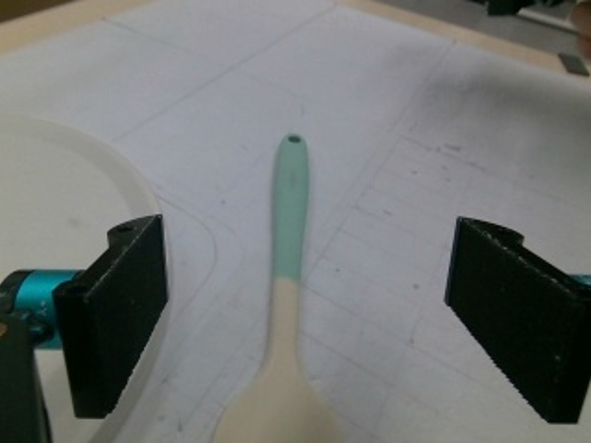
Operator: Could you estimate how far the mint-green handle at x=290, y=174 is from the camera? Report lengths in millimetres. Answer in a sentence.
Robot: The z-distance from the camera to the mint-green handle at x=290, y=174 is 215 mm.
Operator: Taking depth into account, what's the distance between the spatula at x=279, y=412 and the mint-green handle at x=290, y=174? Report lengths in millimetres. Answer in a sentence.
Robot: The estimated distance from the mint-green handle at x=290, y=174 to the spatula at x=279, y=412 is 121 mm.
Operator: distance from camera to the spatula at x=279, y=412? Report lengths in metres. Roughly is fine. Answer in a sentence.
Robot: Along the camera's viewing axis, the spatula at x=279, y=412 is 0.13 m out.
